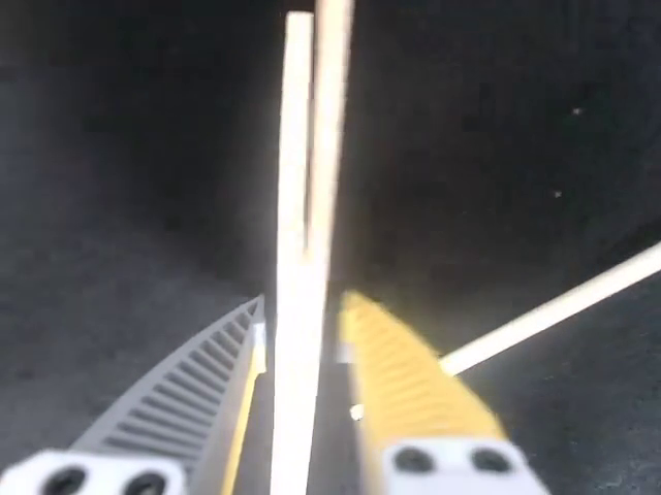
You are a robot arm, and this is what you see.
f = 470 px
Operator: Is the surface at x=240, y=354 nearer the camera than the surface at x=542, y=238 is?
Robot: Yep.
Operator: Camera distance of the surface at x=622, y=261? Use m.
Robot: 0.129
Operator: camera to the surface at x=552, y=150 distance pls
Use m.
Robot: 0.116
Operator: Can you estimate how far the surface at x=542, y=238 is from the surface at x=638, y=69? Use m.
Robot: 0.045
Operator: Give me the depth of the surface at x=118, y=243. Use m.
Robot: 0.125
